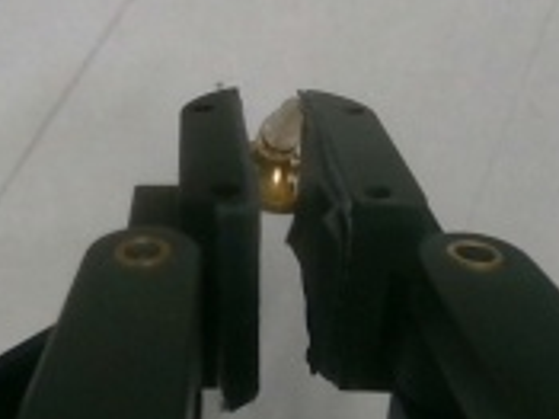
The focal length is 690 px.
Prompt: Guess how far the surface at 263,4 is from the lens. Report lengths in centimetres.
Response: 16.3 cm

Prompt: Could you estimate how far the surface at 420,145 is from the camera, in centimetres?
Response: 16.0 cm

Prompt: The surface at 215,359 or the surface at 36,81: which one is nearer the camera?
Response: The surface at 215,359

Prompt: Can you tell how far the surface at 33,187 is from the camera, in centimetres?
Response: 13.9 cm

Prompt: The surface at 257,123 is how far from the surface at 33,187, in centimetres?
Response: 5.0 cm

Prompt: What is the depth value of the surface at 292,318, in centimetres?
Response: 14.2 cm

